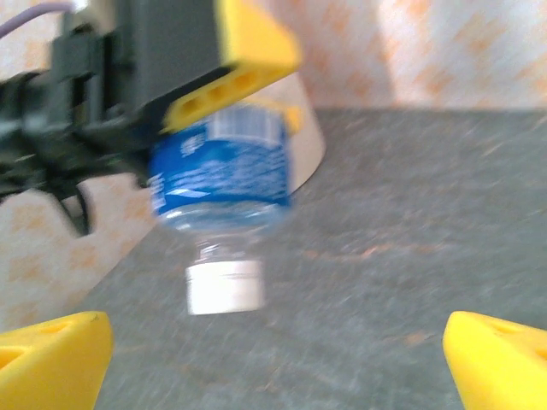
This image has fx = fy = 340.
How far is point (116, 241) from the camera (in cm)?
69.8
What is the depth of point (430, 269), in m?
0.343
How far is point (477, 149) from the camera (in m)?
0.422
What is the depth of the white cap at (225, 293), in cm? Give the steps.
Real size ≈ 2.1 cm
Edge pixels: (223, 261), (227, 312)
Size in the image = sqrt((227 - 223)^2 + (312 - 261)^2) = 51 px
Depth = focal length * real size / size in the image = 340 * 2.1 / 51 = 14.0 cm
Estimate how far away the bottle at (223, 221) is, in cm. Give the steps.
Real size ≈ 8.2 cm
Edge pixels: (215, 114), (231, 311)
Size in the image = sqrt((231 - 215)^2 + (311 - 114)^2) = 198 px
Depth = focal length * real size / size in the image = 340 * 8.2 / 198 = 14.1 cm
